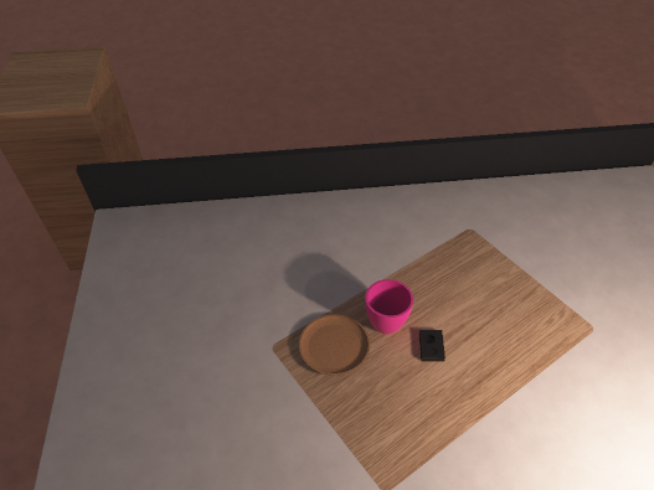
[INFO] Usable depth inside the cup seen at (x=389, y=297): 8.4 cm
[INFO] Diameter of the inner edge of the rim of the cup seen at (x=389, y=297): 8.6 cm
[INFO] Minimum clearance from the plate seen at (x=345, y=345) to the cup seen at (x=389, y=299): 1.7 cm
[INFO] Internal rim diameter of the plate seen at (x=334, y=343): 13.7 cm
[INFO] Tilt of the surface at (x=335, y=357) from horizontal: 0 deg
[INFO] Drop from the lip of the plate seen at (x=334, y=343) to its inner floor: 0.9 cm
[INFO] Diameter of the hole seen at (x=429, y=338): 2.2 cm
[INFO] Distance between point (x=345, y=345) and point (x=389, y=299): 13.5 cm
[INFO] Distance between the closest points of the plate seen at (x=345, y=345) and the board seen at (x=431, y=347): 10.2 cm
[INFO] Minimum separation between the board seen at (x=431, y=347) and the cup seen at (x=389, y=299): 3.5 cm
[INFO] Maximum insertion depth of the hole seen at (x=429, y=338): 0.9 cm
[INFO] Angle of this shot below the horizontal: 47 deg
